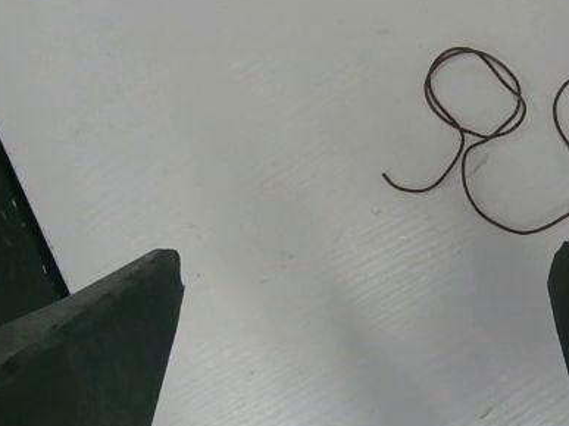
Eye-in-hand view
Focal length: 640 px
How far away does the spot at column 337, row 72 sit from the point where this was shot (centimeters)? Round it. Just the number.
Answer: 36
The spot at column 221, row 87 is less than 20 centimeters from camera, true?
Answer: no
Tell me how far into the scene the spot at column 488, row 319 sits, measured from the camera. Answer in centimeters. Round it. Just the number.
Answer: 32
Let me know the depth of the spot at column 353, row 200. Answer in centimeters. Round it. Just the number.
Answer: 34
